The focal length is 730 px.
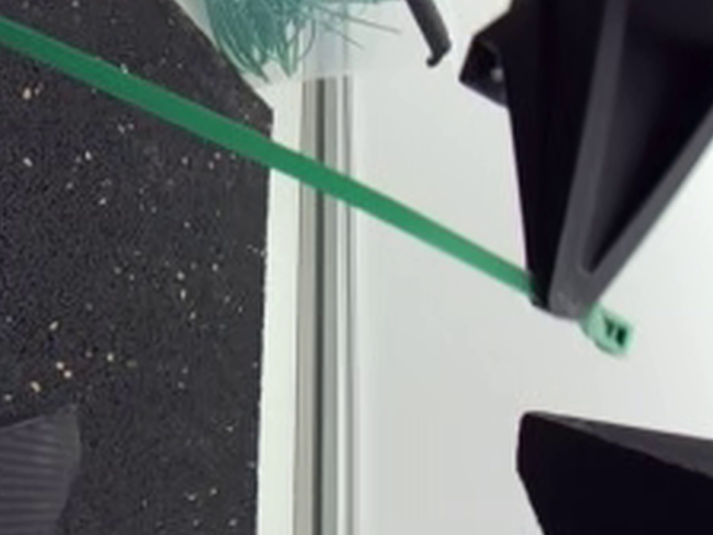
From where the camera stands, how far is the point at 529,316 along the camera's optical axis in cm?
58.0

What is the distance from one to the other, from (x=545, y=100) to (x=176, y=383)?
1.021 ft

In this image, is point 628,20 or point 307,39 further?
point 307,39

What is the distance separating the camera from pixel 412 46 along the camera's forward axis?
524 mm

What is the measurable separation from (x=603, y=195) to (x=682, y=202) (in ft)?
1.548

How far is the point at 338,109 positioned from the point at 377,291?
0.185 metres

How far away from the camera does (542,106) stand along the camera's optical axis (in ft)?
0.508

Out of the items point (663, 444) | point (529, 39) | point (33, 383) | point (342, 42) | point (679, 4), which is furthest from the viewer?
point (342, 42)

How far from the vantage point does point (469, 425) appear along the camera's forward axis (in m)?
0.564

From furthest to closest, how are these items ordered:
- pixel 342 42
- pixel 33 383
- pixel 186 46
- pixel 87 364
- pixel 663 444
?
pixel 342 42
pixel 186 46
pixel 87 364
pixel 33 383
pixel 663 444

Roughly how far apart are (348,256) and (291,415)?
0.517 feet

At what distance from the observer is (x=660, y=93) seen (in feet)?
0.495

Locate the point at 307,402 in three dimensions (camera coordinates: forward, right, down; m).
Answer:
(0.576, -0.039, 0.109)

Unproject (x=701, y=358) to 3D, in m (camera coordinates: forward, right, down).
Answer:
(0.509, 0.266, 0.071)

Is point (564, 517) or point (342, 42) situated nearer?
point (564, 517)

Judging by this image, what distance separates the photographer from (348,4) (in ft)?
1.692

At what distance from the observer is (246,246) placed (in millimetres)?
519

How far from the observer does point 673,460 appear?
73 mm

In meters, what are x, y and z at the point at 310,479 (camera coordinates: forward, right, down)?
(0.550, -0.035, 0.166)

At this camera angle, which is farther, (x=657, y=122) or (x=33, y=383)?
(x=33, y=383)

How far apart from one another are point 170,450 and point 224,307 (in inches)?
4.51

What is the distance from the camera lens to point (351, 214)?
2.184 feet

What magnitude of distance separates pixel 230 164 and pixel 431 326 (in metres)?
0.221
